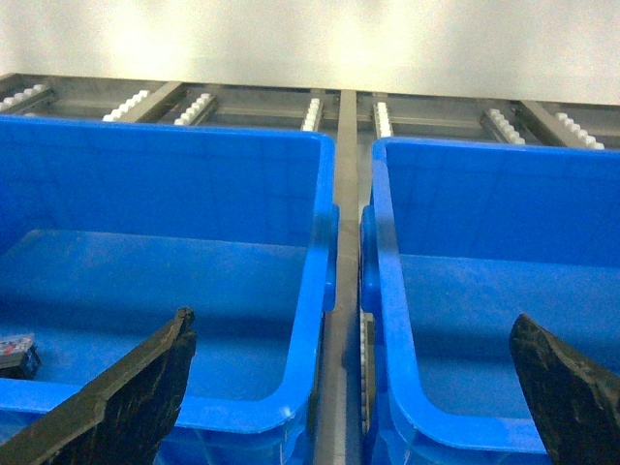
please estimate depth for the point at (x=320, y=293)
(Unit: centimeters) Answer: 24
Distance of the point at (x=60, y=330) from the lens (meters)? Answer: 0.41
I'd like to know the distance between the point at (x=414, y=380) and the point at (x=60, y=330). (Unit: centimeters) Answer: 39
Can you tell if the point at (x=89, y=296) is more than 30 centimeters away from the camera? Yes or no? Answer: Yes
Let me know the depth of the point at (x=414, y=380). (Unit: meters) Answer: 0.19
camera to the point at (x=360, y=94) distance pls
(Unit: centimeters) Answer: 100
